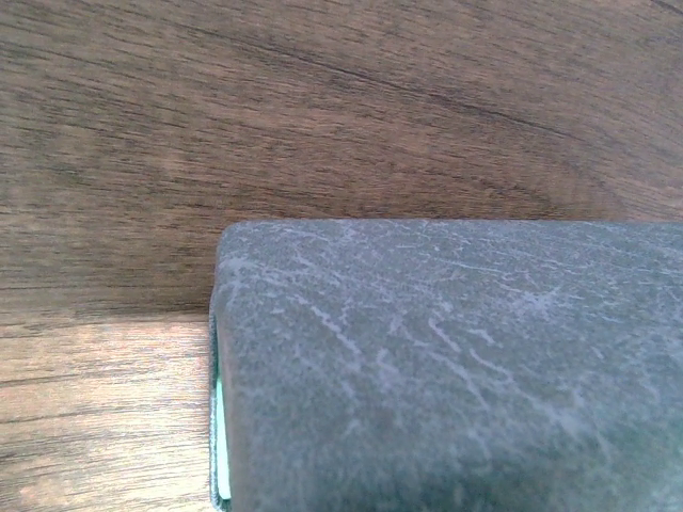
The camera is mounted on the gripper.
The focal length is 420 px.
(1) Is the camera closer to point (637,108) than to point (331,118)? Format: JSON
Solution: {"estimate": false}
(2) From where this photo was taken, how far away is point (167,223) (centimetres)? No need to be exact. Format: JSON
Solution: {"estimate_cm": 10}
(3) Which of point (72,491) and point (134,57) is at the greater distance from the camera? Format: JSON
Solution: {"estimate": "point (72,491)"}
